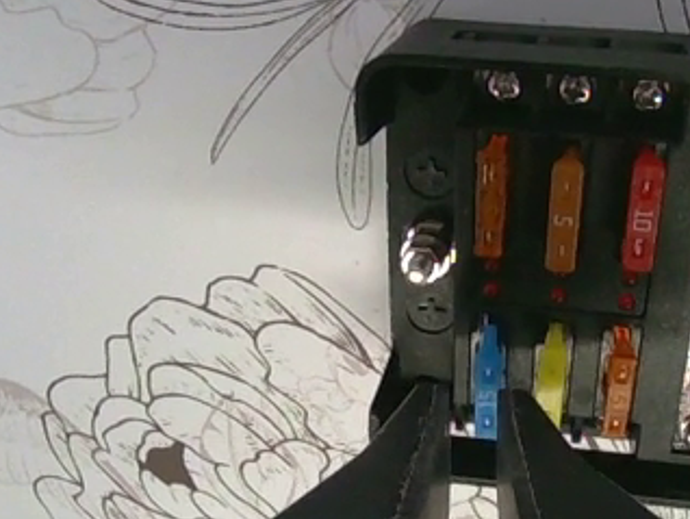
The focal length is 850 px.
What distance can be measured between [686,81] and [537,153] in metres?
0.029

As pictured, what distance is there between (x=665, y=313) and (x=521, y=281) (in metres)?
0.027

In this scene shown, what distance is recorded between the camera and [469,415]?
16.9cm

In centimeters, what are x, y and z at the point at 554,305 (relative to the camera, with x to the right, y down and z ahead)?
(3.9, 0.8, 15.3)

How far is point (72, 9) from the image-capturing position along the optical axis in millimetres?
184

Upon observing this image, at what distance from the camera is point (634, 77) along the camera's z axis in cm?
12.7

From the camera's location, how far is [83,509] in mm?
251

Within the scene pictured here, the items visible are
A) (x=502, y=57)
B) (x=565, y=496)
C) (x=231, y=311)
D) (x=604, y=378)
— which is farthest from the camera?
(x=231, y=311)

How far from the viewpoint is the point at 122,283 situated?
212 millimetres

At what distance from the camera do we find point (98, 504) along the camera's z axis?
0.249 m

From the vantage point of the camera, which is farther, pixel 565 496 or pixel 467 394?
pixel 467 394

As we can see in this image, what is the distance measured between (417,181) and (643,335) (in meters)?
0.050

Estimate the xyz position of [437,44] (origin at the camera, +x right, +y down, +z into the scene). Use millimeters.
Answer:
(16, -36, 142)

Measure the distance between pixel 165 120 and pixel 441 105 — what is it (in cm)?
6.7

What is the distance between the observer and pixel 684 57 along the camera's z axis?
131 millimetres

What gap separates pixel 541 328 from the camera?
158 mm

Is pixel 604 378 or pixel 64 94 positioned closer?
pixel 604 378

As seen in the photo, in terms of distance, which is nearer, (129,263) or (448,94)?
(448,94)

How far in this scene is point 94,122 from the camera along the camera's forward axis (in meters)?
0.194

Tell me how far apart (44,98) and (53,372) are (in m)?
0.073

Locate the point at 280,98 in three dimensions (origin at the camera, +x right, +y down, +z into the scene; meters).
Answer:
(-0.012, -0.033, 0.179)

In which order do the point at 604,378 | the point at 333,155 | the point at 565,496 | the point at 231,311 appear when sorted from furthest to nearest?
the point at 231,311 → the point at 333,155 → the point at 604,378 → the point at 565,496
